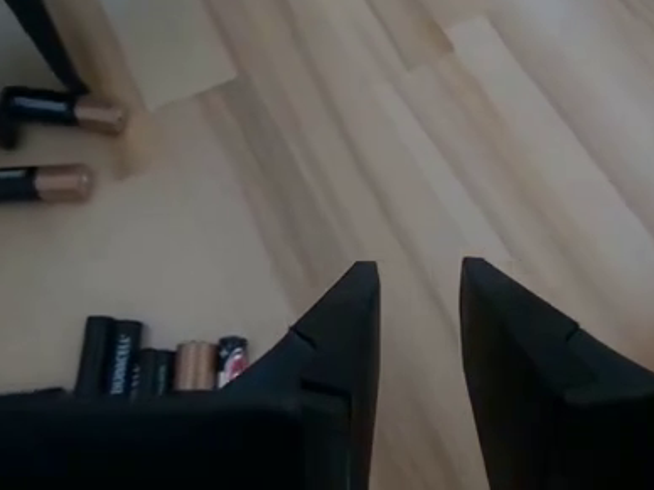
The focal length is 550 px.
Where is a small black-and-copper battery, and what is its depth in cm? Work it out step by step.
Position in the image: (90, 111)
Edges: (2, 99), (127, 118)
Apparent span = √((127 - 2)² + (118 - 99)²) = 126 px
True span ≈ 5.0 cm
Distance = focal length × true span / apparent span = 550 × 5.0 / 126 = 21.8 cm
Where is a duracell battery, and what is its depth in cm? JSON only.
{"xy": [31, 184], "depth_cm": 21.4}
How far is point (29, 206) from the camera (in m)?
0.220
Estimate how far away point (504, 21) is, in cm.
26.4
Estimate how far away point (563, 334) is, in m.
0.072
